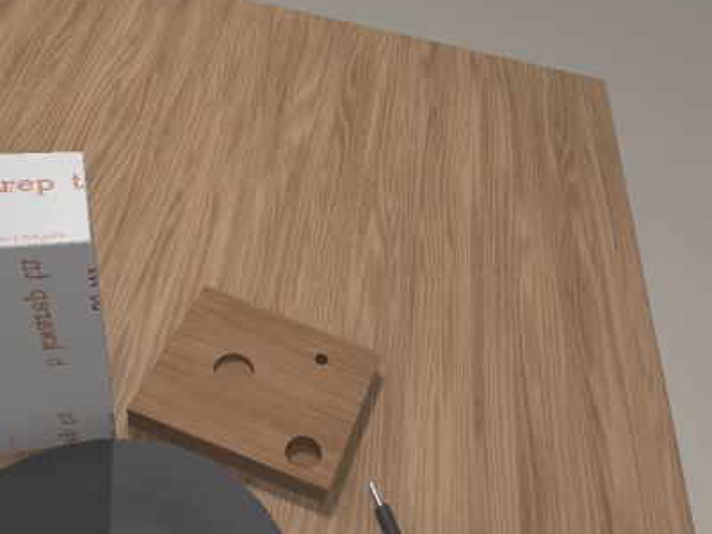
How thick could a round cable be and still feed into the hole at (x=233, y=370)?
2.7 centimetres
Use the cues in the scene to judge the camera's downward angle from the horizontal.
48 deg
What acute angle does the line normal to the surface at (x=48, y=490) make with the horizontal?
65 deg
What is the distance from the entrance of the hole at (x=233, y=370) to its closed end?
0.7 centimetres
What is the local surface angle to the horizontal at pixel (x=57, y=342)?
90 deg
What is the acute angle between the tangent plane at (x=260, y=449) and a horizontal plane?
1 deg
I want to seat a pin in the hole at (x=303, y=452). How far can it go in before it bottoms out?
1.3 centimetres
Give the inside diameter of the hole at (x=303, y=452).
2.4 centimetres
